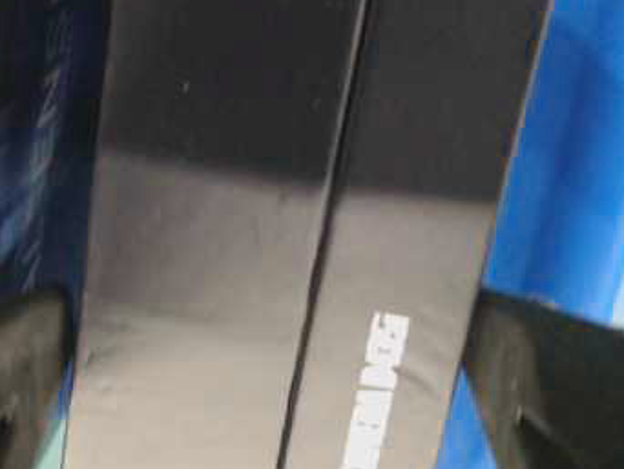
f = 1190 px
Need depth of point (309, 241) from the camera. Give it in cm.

14.7

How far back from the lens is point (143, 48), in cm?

13.7

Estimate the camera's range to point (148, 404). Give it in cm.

15.7

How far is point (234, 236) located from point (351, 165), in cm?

1.7

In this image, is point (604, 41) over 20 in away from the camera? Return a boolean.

False

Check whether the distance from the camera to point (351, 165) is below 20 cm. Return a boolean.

True

